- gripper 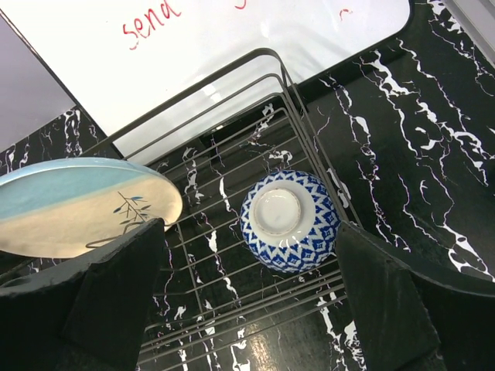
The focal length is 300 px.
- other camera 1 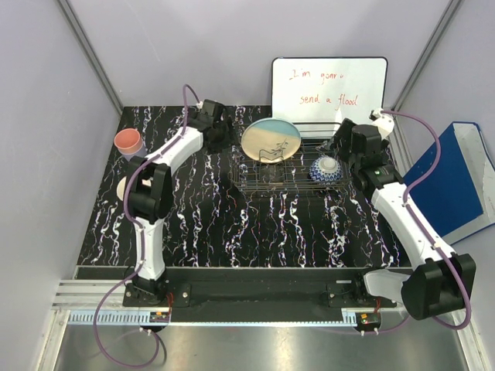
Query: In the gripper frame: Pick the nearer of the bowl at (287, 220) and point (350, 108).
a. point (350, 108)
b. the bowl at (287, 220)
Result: b
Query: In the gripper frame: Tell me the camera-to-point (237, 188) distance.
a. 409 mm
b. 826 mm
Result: a
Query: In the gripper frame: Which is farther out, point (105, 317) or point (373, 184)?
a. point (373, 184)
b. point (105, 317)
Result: a
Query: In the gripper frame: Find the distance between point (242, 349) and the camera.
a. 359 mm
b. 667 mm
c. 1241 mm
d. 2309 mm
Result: a
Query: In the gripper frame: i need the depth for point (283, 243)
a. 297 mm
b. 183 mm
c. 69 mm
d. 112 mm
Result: a
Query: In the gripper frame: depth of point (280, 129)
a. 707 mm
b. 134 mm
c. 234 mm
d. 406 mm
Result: d
